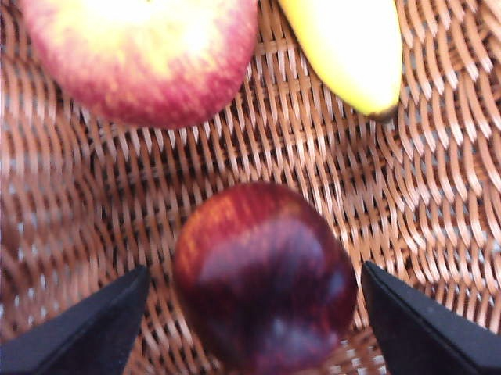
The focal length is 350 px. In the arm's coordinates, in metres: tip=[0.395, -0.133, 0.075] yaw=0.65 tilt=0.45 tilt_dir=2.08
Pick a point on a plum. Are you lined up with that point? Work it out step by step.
Plum: pixel (261, 273)
Where the gripper would land: (259, 273)
Gap right in the picture ~ -0.001 m
Gap up in the picture ~ 0.003 m
Picture right, in the arm's axes = (cos(yaw), sin(yaw)) = (cos(0.65), sin(0.65)) = (0.796, 0.605)
Picture up, in the arm's axes = (-sin(yaw), cos(yaw)) = (-0.605, 0.796)
Move = gap right * picture right + gap up * picture up = -0.001 * (0.796, 0.605) + 0.003 * (-0.605, 0.796) = (-0.003, 0.002) m
New position = tip + move = (0.395, -0.133) + (-0.003, 0.002) = (0.392, -0.131) m
Length of the move = sqrt((-0.003)**2 + 0.002**2) = 0.004 m
Lined up (within 0.02 m)? 0.004 < 0.02, so yes
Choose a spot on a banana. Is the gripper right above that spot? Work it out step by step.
Banana: pixel (344, 47)
Where the gripper would land: (259, 273)
Gap right in the picture ~ 0.031 m
Gap up in the picture ~ 0.081 m
Picture right, in the arm's axes = (cos(yaw), sin(yaw)) = (cos(0.65), sin(0.65)) = (0.796, 0.605)
Picture up, in the arm's axes = (-sin(yaw), cos(yaw)) = (-0.605, 0.796)
Move = gap right * picture right + gap up * picture up = 0.031 * (0.796, 0.605) + 0.081 * (-0.605, 0.796) = (-0.024, 0.083) m
New position = tip + move = (0.395, -0.133) + (-0.024, 0.083) = (0.371, -0.050) m
Length of the move = sqrt((-0.024)**2 + 0.083**2) = 0.086 m
Lined up (within 0.02 m)? 0.086 >= 0.02, so no
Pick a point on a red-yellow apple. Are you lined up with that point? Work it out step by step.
Red-yellow apple: pixel (141, 55)
Where the gripper would land: (259, 273)
Gap right in the picture ~ -0.033 m
Gap up in the picture ~ 0.062 m
Picture right, in the arm's axes = (cos(yaw), sin(yaw)) = (cos(0.65), sin(0.65)) = (0.796, 0.605)
Picture up, in the arm's axes = (-sin(yaw), cos(yaw)) = (-0.605, 0.796)
Move = gap right * picture right + gap up * picture up = -0.033 * (0.796, 0.605) + 0.062 * (-0.605, 0.796) = (-0.064, 0.029) m
New position = tip + move = (0.395, -0.133) + (-0.064, 0.029) = (0.331, -0.104) m
Length of the move = sqrt((-0.064)**2 + 0.029**2) = 0.070 m
Lined up (within 0.02 m)? 0.070 >= 0.02, so no
